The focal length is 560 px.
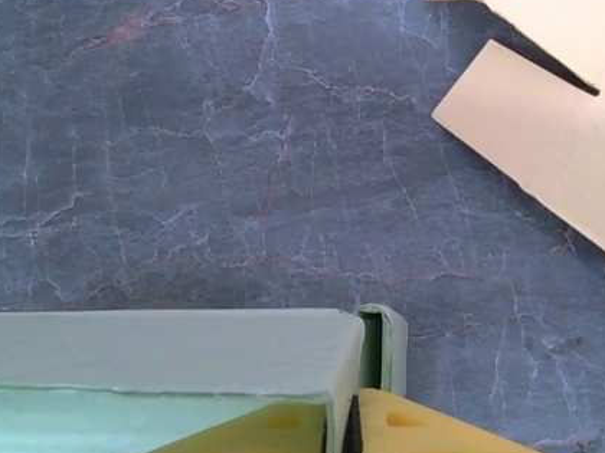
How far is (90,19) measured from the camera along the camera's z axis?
0.244 meters

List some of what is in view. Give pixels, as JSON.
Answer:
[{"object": "box", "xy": [107, 347]}]

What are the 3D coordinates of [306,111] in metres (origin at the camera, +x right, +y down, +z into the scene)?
(0.002, -0.044, 0.215)

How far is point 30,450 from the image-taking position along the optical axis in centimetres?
10.0

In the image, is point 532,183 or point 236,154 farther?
point 236,154

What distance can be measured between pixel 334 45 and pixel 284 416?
0.169 metres

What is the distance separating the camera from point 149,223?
0.221m

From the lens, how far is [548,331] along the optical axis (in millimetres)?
184

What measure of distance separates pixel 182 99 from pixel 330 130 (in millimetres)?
62

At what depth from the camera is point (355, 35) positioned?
21.7 cm

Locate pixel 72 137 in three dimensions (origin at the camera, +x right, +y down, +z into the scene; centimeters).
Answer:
(-9.3, -3.7, 23.5)

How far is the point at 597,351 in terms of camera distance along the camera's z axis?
0.588ft

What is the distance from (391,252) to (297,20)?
0.101 metres

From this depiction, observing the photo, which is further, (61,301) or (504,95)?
(61,301)

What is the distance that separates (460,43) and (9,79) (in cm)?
18.9

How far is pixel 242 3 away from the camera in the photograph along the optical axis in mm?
230

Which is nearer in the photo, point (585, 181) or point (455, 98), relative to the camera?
point (585, 181)

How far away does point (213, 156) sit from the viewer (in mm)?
220
